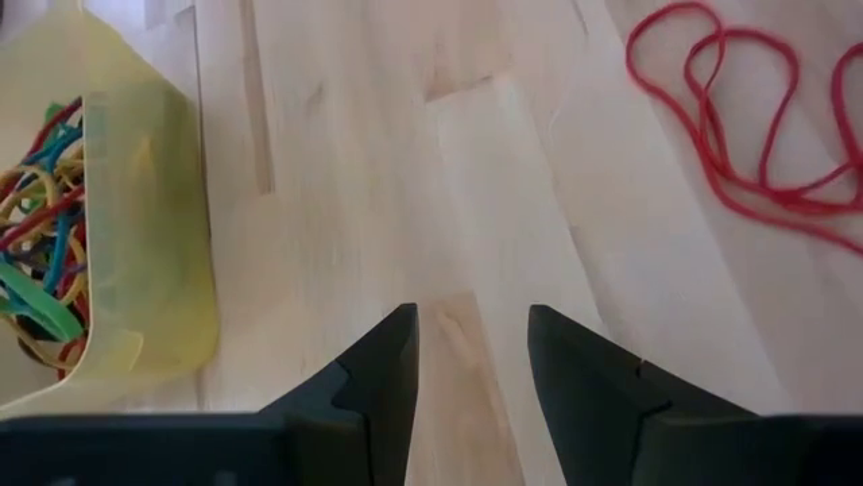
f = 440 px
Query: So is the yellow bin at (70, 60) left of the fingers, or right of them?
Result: left
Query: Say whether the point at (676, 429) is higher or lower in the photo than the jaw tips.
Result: lower
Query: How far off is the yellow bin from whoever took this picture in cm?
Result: roughly 23.2 centimetres
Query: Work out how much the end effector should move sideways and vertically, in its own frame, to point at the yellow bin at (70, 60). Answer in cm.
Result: 20.7 centimetres to the left, 7.0 centimetres up
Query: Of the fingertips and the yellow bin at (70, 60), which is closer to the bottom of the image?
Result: the fingertips
